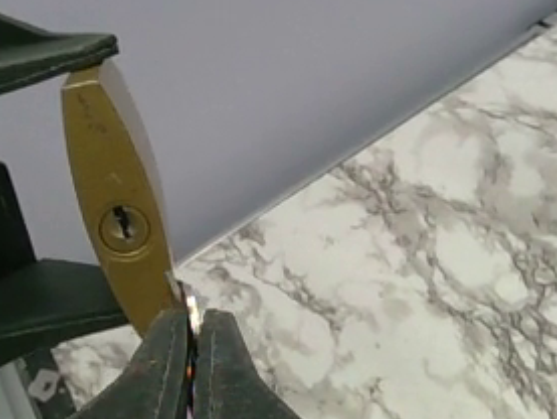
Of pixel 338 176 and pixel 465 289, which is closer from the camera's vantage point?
pixel 465 289

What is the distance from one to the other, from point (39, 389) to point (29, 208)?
0.172 metres

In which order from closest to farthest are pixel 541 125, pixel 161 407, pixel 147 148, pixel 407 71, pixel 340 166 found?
pixel 161 407, pixel 147 148, pixel 541 125, pixel 340 166, pixel 407 71

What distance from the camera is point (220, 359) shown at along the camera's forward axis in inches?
4.49

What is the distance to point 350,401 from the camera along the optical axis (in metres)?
0.609

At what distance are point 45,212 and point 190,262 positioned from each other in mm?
152

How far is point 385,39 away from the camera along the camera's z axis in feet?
2.799

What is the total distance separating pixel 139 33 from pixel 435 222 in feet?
1.037

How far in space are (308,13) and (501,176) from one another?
24.5 cm

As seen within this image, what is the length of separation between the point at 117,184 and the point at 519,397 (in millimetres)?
460

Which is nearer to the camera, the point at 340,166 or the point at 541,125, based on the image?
the point at 541,125

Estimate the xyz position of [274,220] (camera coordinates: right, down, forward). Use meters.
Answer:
(-0.005, 0.011, 0.795)

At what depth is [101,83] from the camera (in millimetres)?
177

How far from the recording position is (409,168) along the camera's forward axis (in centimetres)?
78.8

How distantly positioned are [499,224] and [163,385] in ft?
2.055

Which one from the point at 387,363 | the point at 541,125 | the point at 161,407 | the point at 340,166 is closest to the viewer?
the point at 161,407

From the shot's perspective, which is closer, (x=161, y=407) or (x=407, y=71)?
(x=161, y=407)

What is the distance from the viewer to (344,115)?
2.855 ft

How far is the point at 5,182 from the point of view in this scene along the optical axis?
0.264m

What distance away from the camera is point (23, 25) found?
0.225 meters

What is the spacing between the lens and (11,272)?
0.872 ft

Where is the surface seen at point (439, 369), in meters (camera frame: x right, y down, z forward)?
(0.121, 0.122, 0.605)

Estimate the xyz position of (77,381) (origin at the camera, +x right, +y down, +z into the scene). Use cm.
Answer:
(-18.5, 15.8, 71.5)
